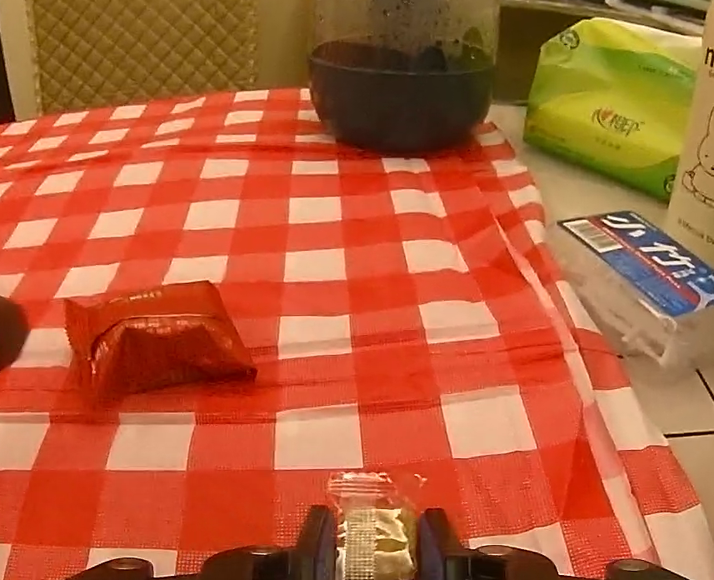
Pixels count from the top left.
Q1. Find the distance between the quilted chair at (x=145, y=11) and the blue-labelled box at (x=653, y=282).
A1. Approximately 1.022 m.

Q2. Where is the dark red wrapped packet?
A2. It is lying on the checked cloth.

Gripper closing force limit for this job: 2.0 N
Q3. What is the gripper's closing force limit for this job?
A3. The closing force limit is 2.0 N.

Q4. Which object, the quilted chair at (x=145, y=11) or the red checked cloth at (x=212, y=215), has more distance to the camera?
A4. The quilted chair.

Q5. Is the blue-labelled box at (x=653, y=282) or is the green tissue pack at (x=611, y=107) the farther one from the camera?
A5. The green tissue pack.

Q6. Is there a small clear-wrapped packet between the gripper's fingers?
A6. Yes, there is.

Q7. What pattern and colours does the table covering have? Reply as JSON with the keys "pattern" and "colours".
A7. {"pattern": "checked", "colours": ["red", "white"]}

